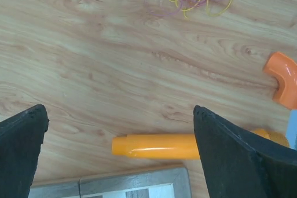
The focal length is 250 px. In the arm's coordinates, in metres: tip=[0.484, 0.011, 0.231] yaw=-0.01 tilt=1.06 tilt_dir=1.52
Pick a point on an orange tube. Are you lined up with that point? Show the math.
Orange tube: at (155, 145)
Where the gripper would land, going straight down: (117, 121)
Offset right in the image ~ 0.051 m
Offset up in the image ~ -0.033 m
Image right, in the arm's axes = (cos(yaw), sin(yaw)) = (cos(-0.01), sin(-0.01)) = (1.000, -0.010)
Image up, in the arm's axes = (-sin(yaw), cos(yaw)) = (0.010, 1.000)
Move = offset right * image right + offset up * image up = 0.051 * (1.000, -0.010) + (-0.033) * (0.010, 1.000) = (0.051, -0.034) m
Goal = tip + move = (0.484, 0.011) + (0.051, -0.034) = (0.535, -0.023) m
Length of the move = sqrt(0.051**2 + (-0.034)**2) = 0.061 m
Lined up (within 0.02 m)? 0.061 >= 0.02, so no
